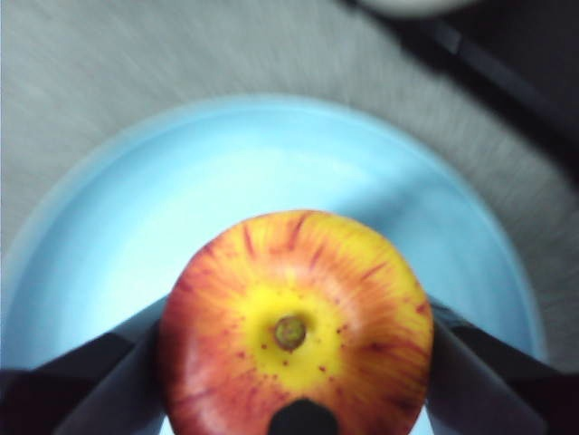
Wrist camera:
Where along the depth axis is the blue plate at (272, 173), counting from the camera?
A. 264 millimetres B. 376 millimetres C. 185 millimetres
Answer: C.
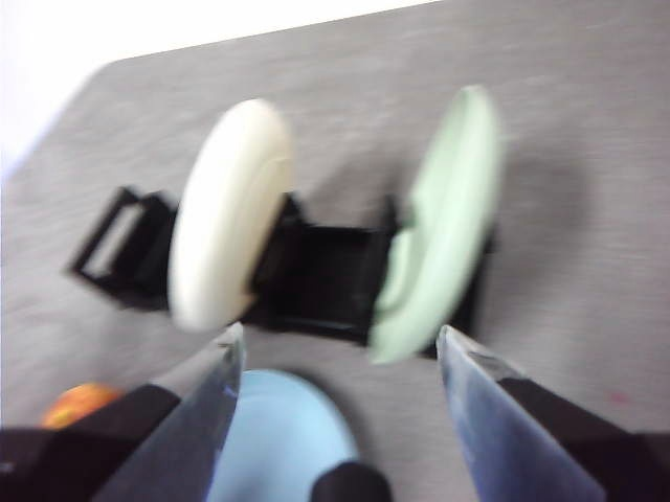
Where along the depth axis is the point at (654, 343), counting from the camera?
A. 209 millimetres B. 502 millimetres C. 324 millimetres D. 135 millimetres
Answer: C.
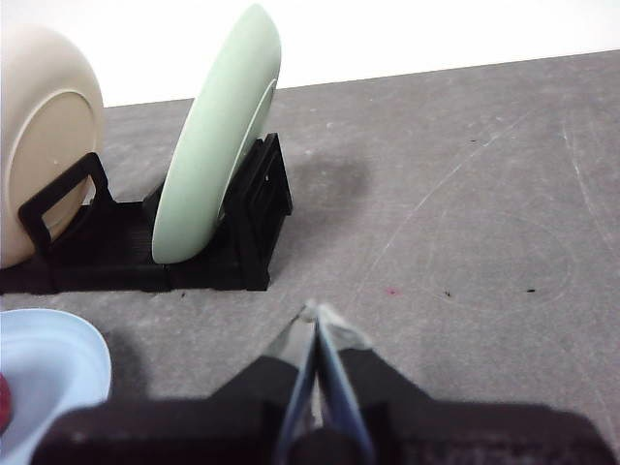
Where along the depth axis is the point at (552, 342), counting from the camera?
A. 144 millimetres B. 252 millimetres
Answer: B.
